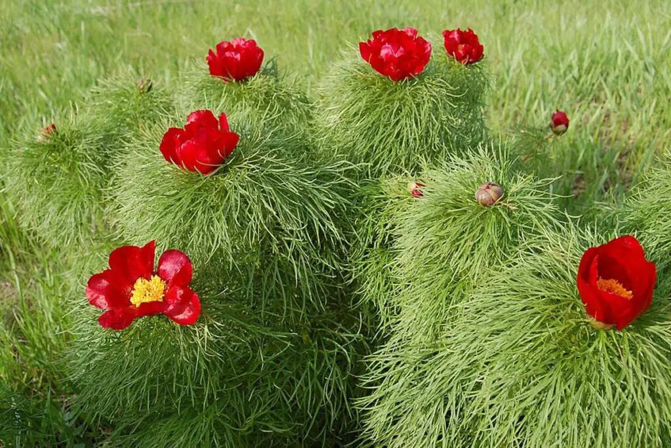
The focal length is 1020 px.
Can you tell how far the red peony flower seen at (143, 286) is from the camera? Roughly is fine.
Approx. 30 in.

